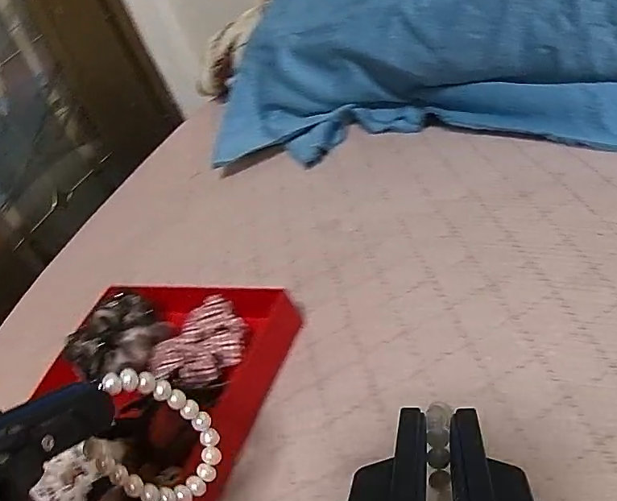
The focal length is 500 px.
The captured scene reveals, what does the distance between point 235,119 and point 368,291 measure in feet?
1.354

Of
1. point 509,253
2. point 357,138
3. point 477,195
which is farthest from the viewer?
point 357,138

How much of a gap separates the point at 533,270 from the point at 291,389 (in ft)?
0.611

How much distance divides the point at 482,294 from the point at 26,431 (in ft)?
0.922

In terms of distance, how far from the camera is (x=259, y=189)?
0.583m

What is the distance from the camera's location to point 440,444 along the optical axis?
0.110 metres

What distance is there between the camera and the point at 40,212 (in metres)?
1.065

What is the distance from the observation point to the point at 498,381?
0.263 m

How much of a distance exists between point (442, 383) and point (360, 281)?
123 millimetres

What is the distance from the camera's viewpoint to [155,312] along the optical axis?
430 millimetres

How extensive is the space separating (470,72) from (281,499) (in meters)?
0.446

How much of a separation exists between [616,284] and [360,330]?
0.179 m

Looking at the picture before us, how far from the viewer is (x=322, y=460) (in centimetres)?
27.6

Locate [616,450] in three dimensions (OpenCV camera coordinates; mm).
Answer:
(151, 101, 197)

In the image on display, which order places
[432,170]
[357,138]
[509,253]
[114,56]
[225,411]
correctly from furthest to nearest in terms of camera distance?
1. [114,56]
2. [357,138]
3. [432,170]
4. [509,253]
5. [225,411]

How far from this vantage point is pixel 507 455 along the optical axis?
22.6 cm

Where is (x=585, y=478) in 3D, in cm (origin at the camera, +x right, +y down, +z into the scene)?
(13.2, 11.3, 19.5)

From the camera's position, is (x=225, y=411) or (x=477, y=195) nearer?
(x=225, y=411)

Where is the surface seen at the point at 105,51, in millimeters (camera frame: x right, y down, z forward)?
(-550, -510, 1135)

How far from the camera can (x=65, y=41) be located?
3.441ft

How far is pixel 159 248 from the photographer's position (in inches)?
23.15

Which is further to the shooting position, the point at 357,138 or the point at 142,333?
the point at 357,138
